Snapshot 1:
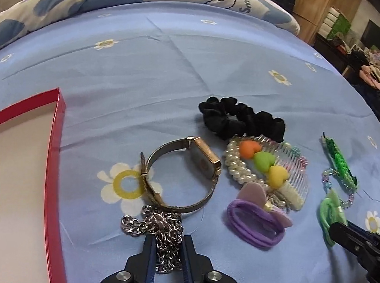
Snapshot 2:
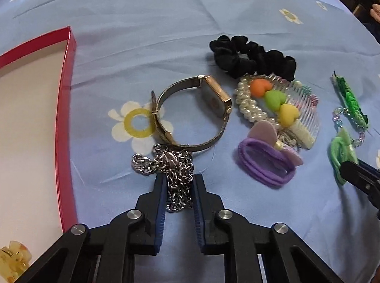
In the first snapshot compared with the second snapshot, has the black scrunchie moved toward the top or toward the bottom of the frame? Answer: toward the bottom
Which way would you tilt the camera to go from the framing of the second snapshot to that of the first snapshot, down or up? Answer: up
